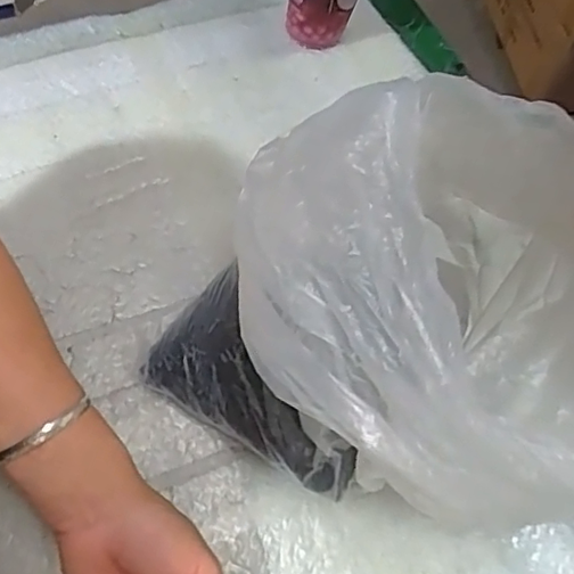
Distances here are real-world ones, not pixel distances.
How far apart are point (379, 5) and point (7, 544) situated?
58.7cm

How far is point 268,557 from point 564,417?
21.7 centimetres

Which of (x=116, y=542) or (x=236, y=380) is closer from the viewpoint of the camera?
(x=116, y=542)

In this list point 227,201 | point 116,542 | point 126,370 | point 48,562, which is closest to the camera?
point 116,542

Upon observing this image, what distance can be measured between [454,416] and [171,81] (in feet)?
1.378

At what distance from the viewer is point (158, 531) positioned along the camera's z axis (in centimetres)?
34.1

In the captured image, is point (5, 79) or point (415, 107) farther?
point (5, 79)

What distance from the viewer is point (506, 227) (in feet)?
1.121

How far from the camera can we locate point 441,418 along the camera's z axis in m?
0.242

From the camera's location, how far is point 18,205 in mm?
478

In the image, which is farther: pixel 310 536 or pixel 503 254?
pixel 310 536

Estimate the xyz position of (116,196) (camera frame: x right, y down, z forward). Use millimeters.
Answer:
(-137, -73, 500)

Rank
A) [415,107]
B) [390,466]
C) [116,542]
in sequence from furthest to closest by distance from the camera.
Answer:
[116,542] > [415,107] > [390,466]

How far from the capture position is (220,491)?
0.425 m

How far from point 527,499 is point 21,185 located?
410mm

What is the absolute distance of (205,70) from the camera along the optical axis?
56.7cm

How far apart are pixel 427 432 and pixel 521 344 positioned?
77 mm

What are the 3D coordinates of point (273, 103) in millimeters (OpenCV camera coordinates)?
(-12, -162, 553)

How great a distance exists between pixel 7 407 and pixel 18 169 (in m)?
0.245

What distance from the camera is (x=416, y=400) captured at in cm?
24.6

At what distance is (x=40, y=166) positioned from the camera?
0.499 meters

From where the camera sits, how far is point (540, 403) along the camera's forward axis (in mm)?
281

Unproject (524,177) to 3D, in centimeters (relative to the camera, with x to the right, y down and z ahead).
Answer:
(11.3, -5.4, 32.3)
